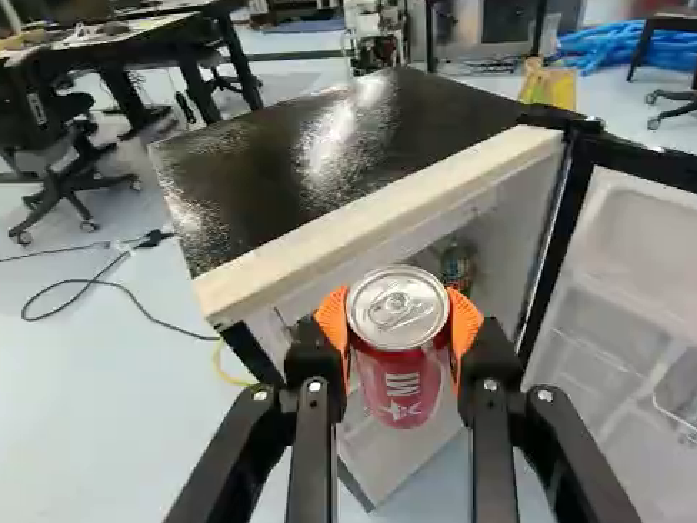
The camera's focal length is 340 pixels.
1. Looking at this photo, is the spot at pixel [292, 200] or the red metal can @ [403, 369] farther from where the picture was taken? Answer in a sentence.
The spot at pixel [292, 200] is more distant.
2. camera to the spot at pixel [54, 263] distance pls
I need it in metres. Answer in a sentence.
That's 1.813 m.
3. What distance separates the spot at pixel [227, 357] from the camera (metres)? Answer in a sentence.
That's 1.219 m.
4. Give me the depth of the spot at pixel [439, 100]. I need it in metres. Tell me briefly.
Roughly 0.496 m from the viewpoint.
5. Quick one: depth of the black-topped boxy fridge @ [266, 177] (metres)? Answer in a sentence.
It's about 0.420 m away.
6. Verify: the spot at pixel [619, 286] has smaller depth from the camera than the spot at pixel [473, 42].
Yes
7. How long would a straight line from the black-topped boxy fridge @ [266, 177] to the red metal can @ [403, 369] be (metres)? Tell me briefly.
Estimated: 0.316 m.
